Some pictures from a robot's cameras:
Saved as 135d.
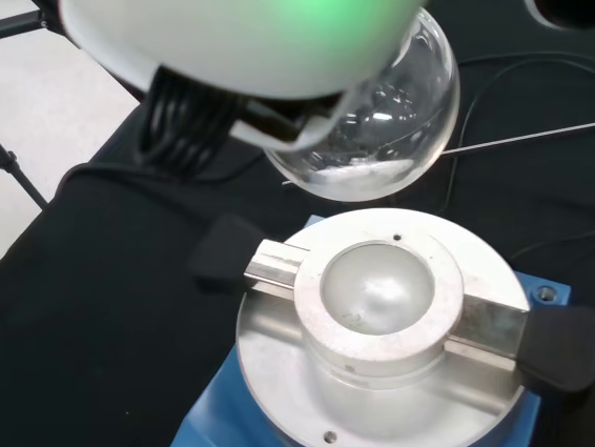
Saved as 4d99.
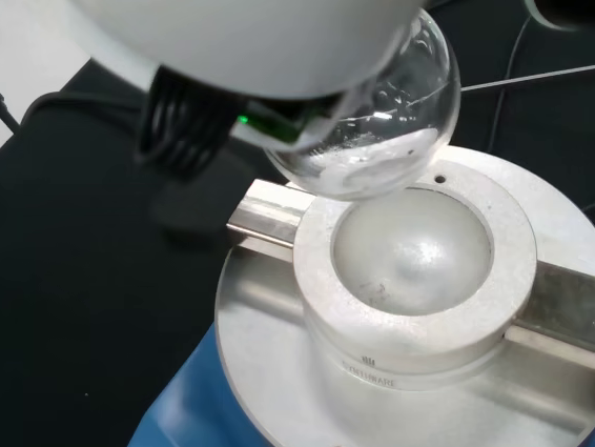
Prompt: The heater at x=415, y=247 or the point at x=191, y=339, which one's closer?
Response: In the depth comparison of the point at x=191, y=339 and the heater at x=415, y=247, the closer one is the heater at x=415, y=247.

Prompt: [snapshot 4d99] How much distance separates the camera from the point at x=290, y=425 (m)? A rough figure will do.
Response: The depth of the point at x=290, y=425 is 0.21 meters.

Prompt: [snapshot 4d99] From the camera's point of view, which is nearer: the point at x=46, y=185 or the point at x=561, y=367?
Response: Between the point at x=46, y=185 and the point at x=561, y=367, the one more in the foreground is the point at x=561, y=367.

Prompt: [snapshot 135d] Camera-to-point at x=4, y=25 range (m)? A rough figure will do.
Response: The picture puts the point at x=4, y=25 at a depth of 0.58 meters.

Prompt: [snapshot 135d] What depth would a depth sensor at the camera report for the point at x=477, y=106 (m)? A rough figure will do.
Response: The point at x=477, y=106 appears at a camera distance of 0.54 meters.

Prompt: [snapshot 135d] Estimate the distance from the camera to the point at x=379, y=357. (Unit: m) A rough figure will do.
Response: The point at x=379, y=357 sits 0.27 meters from the camera.

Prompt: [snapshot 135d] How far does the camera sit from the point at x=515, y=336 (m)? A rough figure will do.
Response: Seen from the camera, the point at x=515, y=336 lies at a depth of 0.28 meters.

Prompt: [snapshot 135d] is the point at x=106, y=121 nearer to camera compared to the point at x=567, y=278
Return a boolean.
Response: False

